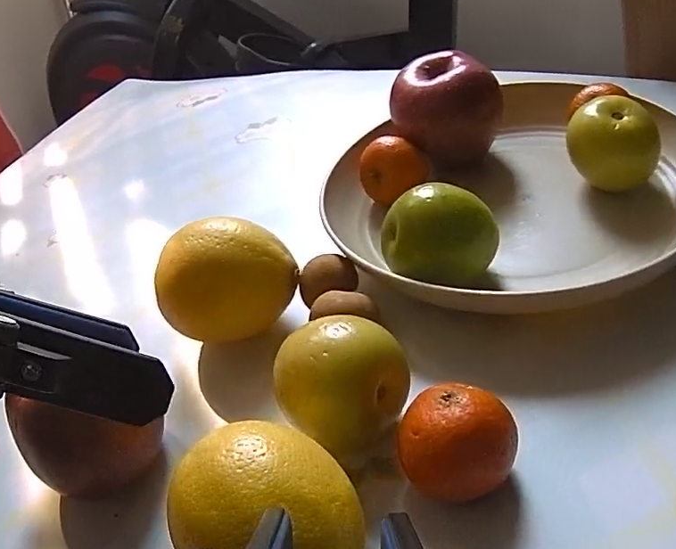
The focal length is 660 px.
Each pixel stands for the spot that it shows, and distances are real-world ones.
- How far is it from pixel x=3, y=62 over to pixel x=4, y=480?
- 1.224 metres
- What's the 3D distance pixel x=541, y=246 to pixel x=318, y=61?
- 0.519 metres
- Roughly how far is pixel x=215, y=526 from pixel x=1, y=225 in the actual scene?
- 0.437 metres
